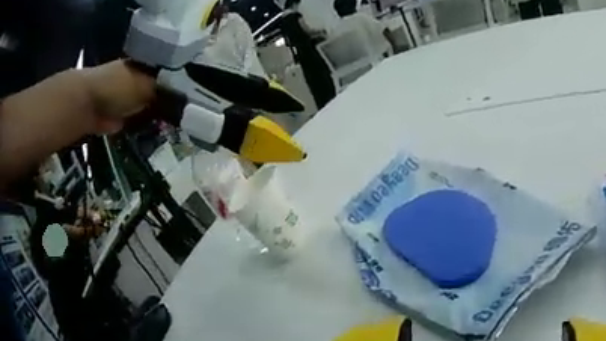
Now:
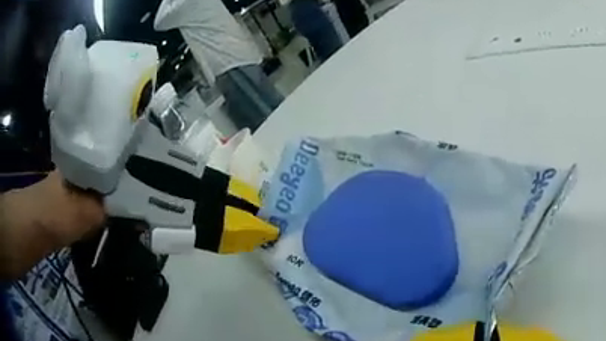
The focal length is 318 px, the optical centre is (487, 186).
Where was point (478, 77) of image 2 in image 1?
[459, 129]
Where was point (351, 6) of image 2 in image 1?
[318, 69]
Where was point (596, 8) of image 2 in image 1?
[548, 68]
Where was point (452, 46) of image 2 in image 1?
[432, 105]
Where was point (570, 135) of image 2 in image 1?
[534, 162]
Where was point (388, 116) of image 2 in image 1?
[386, 162]
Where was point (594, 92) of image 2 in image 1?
[549, 133]
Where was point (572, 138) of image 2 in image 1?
[535, 164]
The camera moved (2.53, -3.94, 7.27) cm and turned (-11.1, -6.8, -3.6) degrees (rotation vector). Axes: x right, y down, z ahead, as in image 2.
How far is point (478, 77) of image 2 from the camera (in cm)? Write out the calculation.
Match in image 1: (459, 129)
Lens distortion: small
Corrected for the turn = (459, 129) rotated by (11.1, 6.8, 3.6) degrees = (502, 62)
Disparity in x = 502 - 478 = 24 px
Pixels from centre = 502 - 487 = 15 px
Depth = (focal length * move right - pixels from centre * move ahead) / disparity = (318 * 2.53 - 15 * 7.27) / 24 = (804.54 - 109.05) / 24 = 695.49 / 24 = 29.0 cm
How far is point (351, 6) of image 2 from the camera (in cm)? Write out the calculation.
Match in image 1: (318, 69)
Lens distortion: too large to triangulate
Estimated depth: about 259.5 cm
